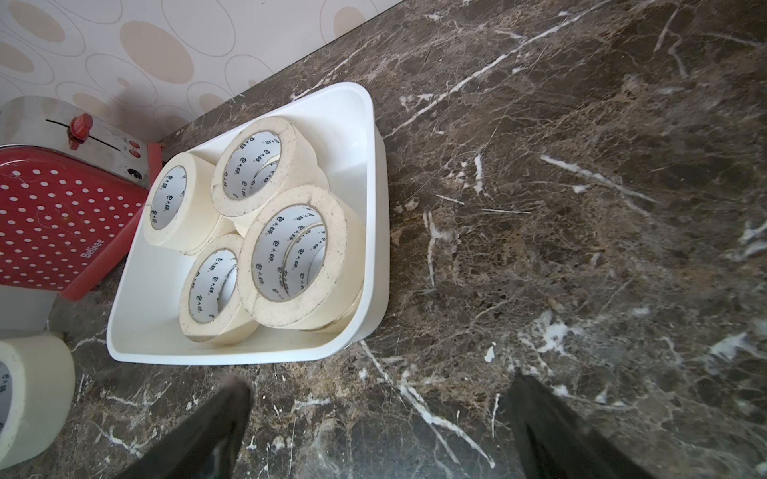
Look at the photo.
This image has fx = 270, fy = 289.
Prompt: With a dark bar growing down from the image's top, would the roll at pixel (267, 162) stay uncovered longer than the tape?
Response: no

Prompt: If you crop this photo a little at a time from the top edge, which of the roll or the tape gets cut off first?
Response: the roll

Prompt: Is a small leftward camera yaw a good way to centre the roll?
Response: yes

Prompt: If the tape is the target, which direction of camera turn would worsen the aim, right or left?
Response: right

